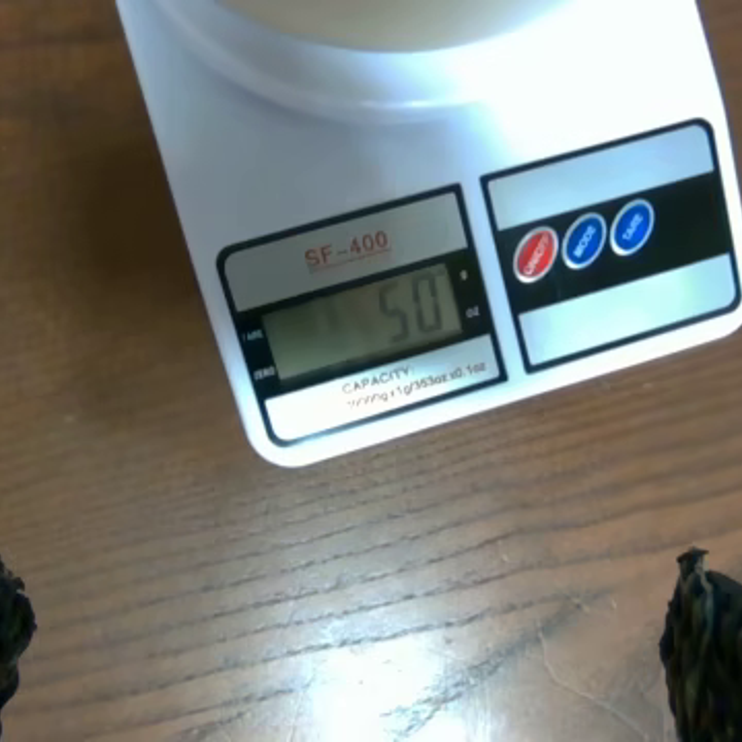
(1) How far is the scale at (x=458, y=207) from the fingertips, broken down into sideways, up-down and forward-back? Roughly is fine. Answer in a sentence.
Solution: In the end effector's own frame, reaching the scale takes a move of 3 centimeters to the right, 3 centimeters up and 11 centimeters forward.
